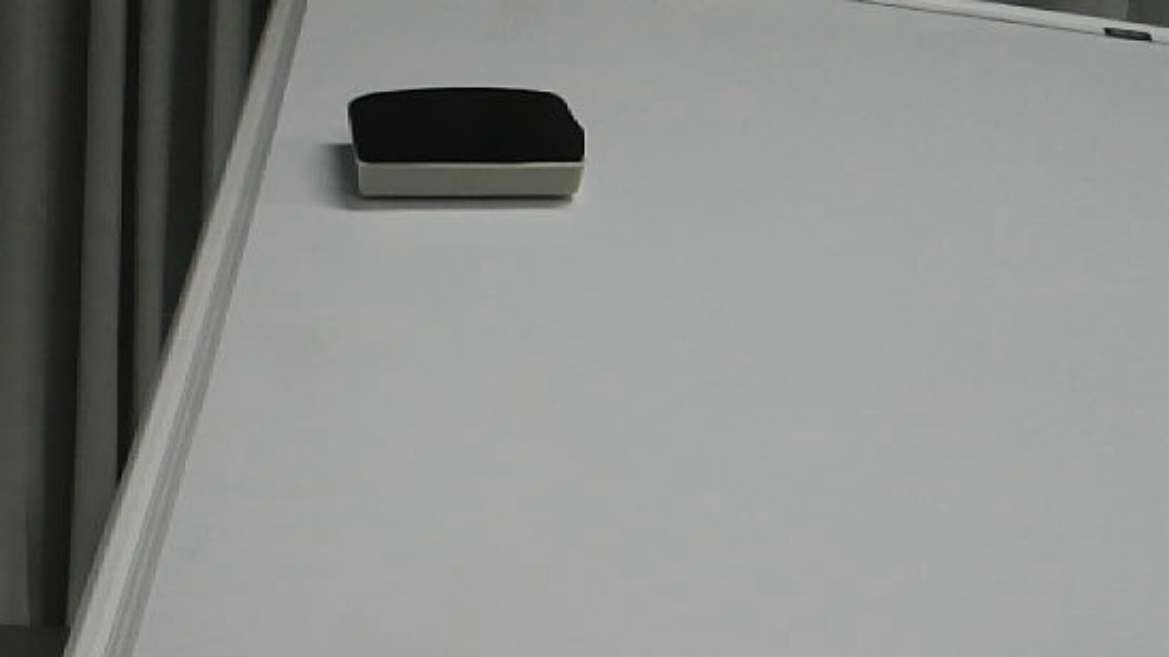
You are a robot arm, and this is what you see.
What would a ruler say the black eraser is, lengthwise?
A. 51 mm B. 107 mm
B.

In this picture, how far from the camera is the black eraser?
A. 269 mm B. 861 mm C. 481 mm
C.

